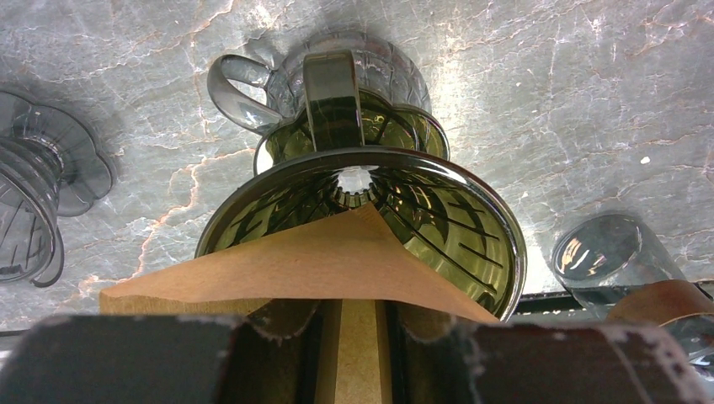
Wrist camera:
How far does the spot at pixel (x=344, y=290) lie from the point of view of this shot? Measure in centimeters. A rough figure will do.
Around 9 cm.
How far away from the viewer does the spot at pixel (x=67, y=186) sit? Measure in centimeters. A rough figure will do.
Close to 26 cm.
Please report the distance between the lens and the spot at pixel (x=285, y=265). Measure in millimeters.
Its depth is about 97 mm.
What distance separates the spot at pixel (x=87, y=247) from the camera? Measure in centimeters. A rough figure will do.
It's 31 cm away.
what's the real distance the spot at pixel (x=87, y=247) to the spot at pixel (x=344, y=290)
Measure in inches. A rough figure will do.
Estimated: 13 in.
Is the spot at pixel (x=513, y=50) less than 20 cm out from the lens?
nope
